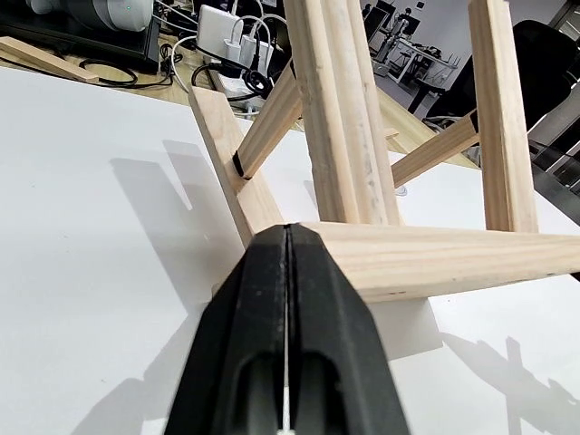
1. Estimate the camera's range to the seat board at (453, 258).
Approx. 12.5 cm.
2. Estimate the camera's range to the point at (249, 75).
Approx. 47.9 cm.
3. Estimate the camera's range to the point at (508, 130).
Approx. 19.2 cm.
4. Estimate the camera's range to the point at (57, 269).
Approx. 18.0 cm.
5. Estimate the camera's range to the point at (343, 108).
Approx. 12.3 cm.
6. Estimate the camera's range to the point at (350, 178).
Approx. 11.9 cm.
